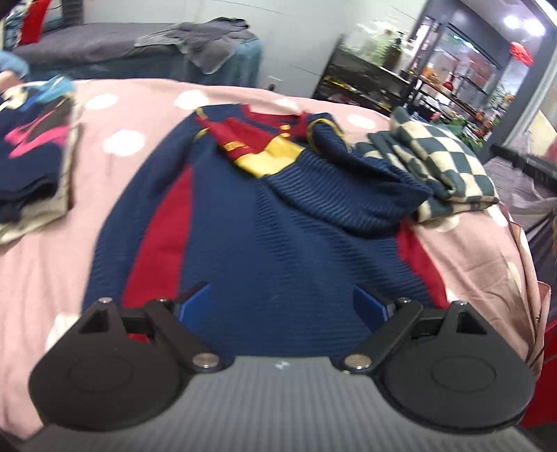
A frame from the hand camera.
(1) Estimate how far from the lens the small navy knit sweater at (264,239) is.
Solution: 27.1cm
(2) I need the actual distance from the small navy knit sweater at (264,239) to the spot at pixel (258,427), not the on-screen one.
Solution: 23.3cm
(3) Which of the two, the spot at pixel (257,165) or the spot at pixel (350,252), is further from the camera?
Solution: The spot at pixel (257,165)
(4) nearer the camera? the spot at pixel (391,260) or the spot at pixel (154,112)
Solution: The spot at pixel (391,260)
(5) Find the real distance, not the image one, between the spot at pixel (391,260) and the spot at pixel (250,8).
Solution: 159.3cm
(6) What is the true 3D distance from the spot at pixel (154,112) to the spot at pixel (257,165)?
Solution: 26.8cm
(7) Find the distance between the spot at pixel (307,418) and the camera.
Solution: 4.2cm
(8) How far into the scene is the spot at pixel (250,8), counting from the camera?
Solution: 112.2cm
